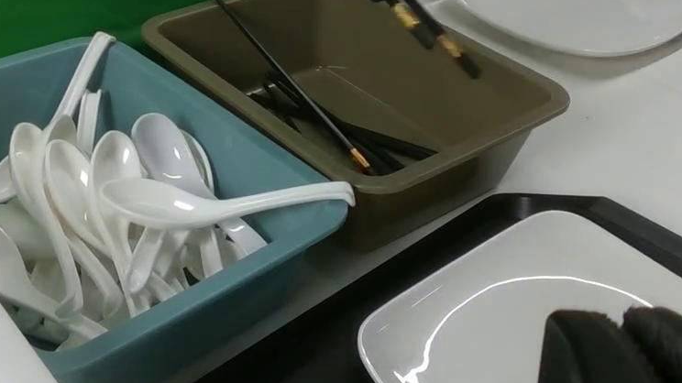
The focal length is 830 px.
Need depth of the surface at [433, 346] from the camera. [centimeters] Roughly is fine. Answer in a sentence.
The range from the camera to the surface at [433, 346] is 53 centimeters.
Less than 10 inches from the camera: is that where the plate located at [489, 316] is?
no
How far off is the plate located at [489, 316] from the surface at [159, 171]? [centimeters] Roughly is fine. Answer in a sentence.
The 3D distance between the surface at [159, 171] and the plate located at [489, 316] comes to 24 centimeters.
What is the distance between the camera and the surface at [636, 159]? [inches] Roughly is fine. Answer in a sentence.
The camera sees the surface at [636, 159] at a depth of 30 inches.
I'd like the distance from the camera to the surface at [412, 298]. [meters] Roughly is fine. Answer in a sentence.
The estimated depth of the surface at [412, 298] from the camera is 0.55 meters.
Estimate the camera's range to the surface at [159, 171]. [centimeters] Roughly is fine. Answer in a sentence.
The camera is separated from the surface at [159, 171] by 57 centimeters.
